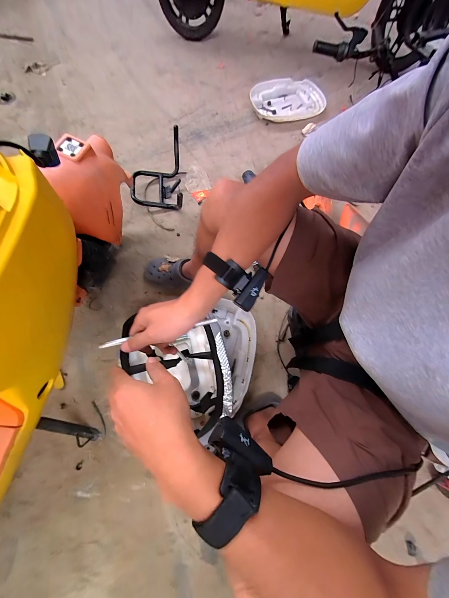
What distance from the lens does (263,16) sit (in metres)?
1.555

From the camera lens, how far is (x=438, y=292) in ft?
0.738

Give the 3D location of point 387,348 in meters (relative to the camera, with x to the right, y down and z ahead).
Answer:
(0.200, 0.061, 0.269)

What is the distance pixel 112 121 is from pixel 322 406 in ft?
5.001

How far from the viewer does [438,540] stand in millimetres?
562

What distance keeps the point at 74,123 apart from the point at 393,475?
1.787 m

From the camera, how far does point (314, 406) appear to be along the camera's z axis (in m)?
0.360

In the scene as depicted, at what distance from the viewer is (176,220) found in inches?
34.97

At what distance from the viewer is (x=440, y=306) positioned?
0.227 meters

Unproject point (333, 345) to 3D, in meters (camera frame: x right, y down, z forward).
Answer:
(0.208, 0.090, 0.418)

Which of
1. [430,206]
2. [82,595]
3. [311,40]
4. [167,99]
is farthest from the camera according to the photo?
[311,40]

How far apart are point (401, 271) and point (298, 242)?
0.576 ft

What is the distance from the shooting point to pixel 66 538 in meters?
0.560

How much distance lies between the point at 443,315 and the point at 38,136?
0.569 m

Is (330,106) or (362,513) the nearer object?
(362,513)

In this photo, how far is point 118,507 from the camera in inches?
22.95

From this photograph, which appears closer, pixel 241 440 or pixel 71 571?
pixel 241 440

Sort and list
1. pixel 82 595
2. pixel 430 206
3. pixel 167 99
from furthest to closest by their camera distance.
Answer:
1. pixel 167 99
2. pixel 82 595
3. pixel 430 206

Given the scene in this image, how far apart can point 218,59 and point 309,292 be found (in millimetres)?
1690

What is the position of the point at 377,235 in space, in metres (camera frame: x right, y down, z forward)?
(0.190, -0.079, 0.273)

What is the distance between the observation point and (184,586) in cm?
53.1

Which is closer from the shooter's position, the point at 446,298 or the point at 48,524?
the point at 446,298

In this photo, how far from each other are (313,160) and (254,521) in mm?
354
